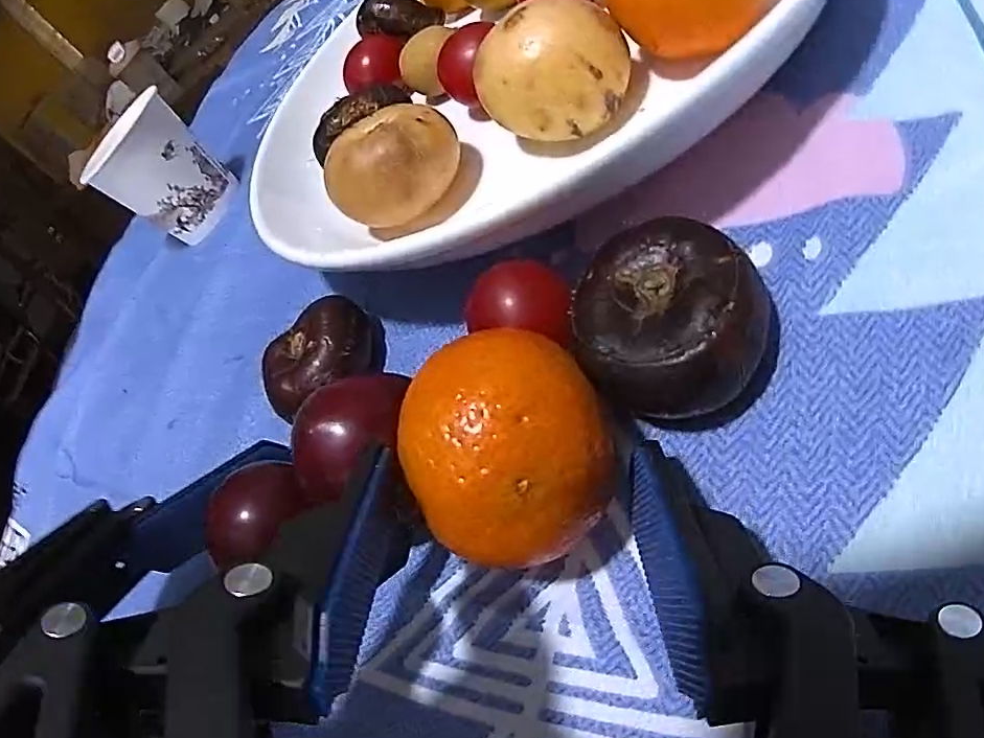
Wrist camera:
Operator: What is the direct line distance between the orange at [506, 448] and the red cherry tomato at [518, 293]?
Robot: Roughly 4.6 cm
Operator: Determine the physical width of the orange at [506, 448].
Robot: Roughly 3.8 cm
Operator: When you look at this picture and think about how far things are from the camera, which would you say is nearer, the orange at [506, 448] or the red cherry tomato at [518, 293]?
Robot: The orange
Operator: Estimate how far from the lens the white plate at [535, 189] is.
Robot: Roughly 13.4 cm
